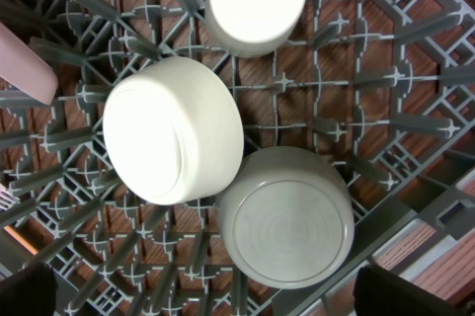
1. Which way and how far, horizontally and vertically, to line the fingers up with the cup located at (256,16)?
3.1 centimetres to the right / 7.2 centimetres up
2. Would the cup located at (256,16) remain out ahead of the end effector after it moves 7 centimetres forward?
Yes
